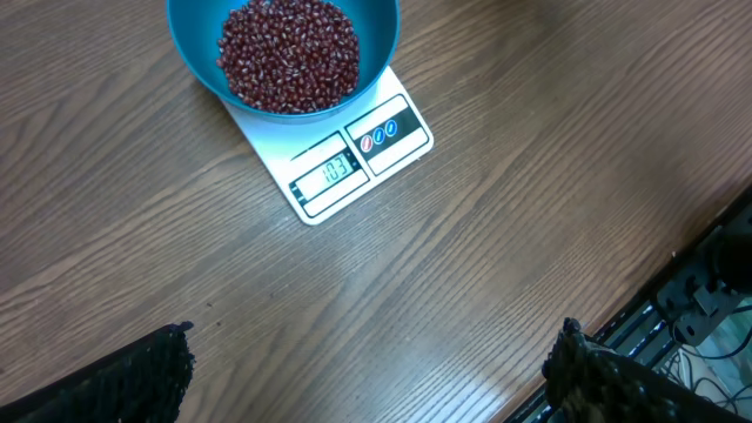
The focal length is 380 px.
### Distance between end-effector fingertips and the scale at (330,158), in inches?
10.9 inches

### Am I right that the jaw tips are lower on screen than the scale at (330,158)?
yes

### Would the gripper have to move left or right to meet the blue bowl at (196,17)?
left

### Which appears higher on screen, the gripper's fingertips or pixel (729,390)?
the gripper's fingertips

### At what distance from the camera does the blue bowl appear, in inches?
11.6 inches

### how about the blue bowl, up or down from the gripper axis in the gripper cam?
up

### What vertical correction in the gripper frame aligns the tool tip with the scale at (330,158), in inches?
down 1.6 inches

